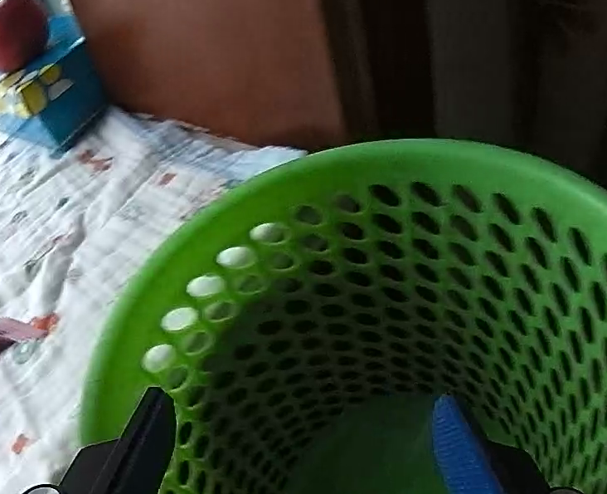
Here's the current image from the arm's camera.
the spot at (109, 272) → the spot at (277, 357) length (mm): 126
the spot at (361, 386) → the spot at (593, 464) length (mm): 198
the spot at (348, 29) → the spot at (292, 273) length (mm): 145
the spot at (348, 29) camera distance (mm): 268
